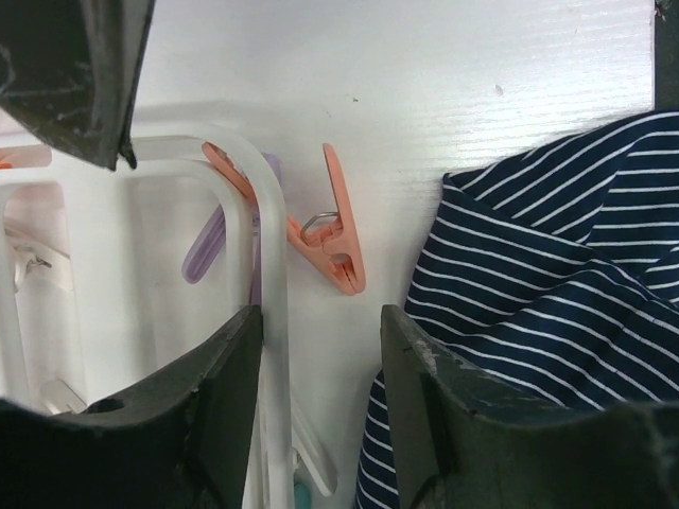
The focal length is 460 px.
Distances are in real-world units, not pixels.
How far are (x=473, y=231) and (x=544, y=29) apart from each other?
3.10 inches

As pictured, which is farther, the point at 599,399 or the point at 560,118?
the point at 560,118

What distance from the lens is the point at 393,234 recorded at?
0.595ft

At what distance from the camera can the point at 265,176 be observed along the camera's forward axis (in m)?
0.147

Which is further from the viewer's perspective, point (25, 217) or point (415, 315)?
point (25, 217)

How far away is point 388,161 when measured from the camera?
0.180 m

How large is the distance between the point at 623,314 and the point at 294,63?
0.482 ft

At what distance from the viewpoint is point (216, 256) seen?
194 mm

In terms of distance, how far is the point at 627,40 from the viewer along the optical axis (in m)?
0.163

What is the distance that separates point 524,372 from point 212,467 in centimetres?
11.1

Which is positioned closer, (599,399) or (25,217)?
(599,399)

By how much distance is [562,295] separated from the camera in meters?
0.146

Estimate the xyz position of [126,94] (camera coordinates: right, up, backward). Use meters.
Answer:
(-0.033, 0.024, -0.069)

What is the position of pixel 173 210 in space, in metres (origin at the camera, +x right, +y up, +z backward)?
(-0.073, 0.019, -0.198)

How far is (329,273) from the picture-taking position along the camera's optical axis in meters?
0.176

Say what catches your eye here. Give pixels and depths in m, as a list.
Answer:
- salmon clip [331,239]: 0.174 m
- underwear [591,265]: 0.149 m

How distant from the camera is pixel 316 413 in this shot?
19.3 centimetres

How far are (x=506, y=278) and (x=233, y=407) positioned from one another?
0.103m
